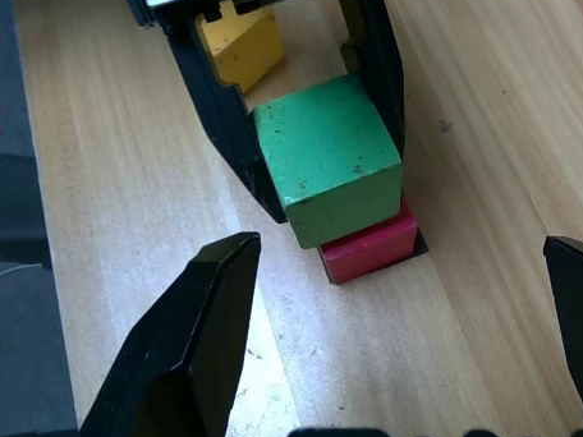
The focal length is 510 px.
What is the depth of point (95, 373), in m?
0.230
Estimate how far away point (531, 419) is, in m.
0.214
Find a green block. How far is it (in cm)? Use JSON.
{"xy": [331, 156], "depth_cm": 17.3}
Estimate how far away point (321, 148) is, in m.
0.174
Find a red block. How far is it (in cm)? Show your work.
Location: (365, 252)
Edge pixels: (328, 272), (416, 221)
Apparent size = √((416 - 328)² + (272 - 221)²) = 102 px
Real size ≈ 4.4 cm
Distance = focal length · real size / apparent size = 510 · 4.4 / 102 = 22.0 cm
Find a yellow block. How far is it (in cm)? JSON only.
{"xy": [246, 49], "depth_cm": 26.1}
